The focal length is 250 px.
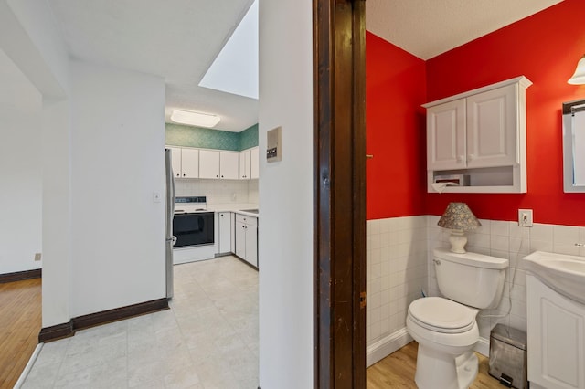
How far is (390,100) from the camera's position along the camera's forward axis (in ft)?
6.75

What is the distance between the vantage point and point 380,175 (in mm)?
2000

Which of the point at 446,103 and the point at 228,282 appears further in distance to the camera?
the point at 228,282

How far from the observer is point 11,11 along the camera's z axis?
46.0 inches

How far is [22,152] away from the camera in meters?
3.62

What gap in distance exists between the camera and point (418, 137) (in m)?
2.29

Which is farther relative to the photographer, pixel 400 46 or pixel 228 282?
pixel 228 282

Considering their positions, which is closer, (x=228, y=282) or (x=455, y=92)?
(x=455, y=92)

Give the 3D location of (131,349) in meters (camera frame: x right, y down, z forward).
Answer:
(-1.29, 1.24, 1.97)

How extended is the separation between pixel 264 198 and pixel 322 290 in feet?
2.03

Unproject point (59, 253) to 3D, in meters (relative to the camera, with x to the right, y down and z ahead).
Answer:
(-2.02, 0.51, 2.13)

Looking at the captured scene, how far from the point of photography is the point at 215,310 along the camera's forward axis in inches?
102

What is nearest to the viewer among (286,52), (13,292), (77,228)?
(286,52)

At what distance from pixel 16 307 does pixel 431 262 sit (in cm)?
436

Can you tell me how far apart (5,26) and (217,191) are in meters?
3.87

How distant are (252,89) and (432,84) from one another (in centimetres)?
209

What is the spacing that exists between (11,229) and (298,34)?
4.88m

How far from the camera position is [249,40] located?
2.44m

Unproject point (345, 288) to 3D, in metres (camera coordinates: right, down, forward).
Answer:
(0.20, 0.35, 0.92)

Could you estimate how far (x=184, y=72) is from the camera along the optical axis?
2.61 m

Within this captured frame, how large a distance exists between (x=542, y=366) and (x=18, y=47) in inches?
141

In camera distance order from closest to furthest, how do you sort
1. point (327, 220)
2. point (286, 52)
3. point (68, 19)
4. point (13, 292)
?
1. point (327, 220)
2. point (286, 52)
3. point (68, 19)
4. point (13, 292)

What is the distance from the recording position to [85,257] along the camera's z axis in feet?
7.64
